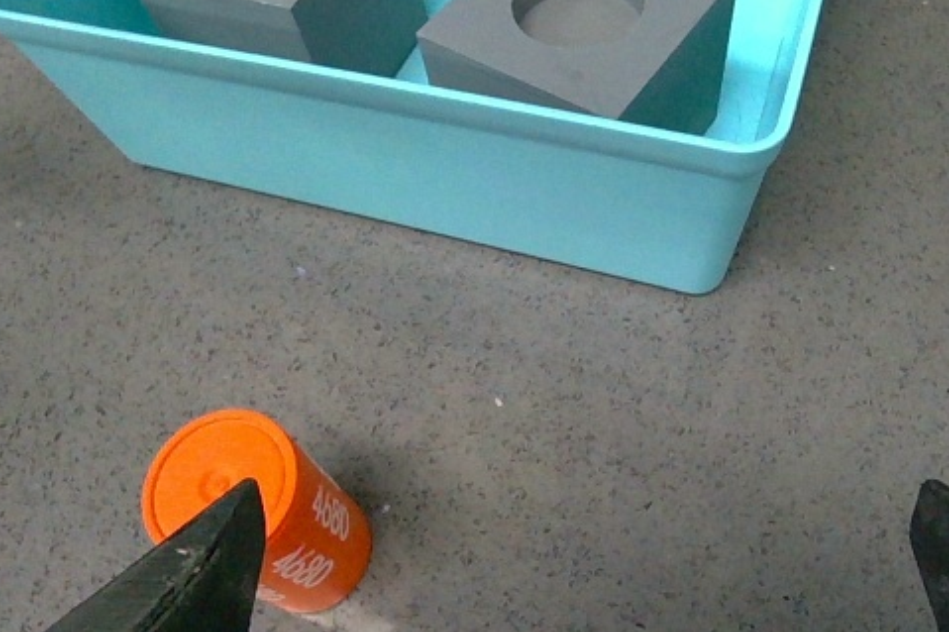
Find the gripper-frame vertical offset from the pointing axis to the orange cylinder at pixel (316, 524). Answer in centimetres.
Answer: down: 9.7 cm
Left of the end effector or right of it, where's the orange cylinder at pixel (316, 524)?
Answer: left
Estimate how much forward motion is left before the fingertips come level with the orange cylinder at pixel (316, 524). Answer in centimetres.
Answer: 9.5 cm
